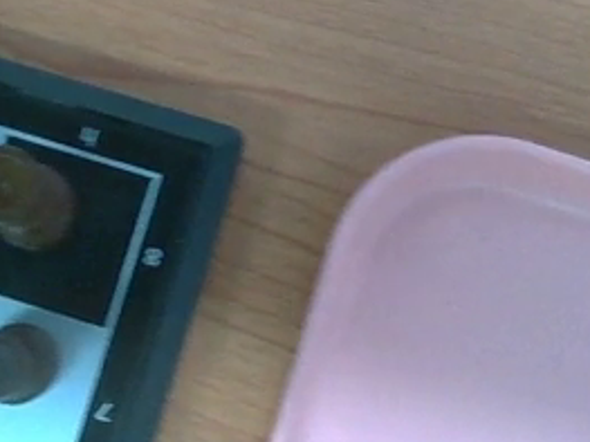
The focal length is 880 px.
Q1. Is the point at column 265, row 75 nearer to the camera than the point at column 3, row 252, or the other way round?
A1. The point at column 3, row 252

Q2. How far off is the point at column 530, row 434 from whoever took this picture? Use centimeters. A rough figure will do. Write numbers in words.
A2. Nineteen centimetres

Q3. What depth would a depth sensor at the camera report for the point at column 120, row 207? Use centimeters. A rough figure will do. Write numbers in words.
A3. Eighteen centimetres

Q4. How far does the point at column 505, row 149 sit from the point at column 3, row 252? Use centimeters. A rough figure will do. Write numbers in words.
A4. Eleven centimetres

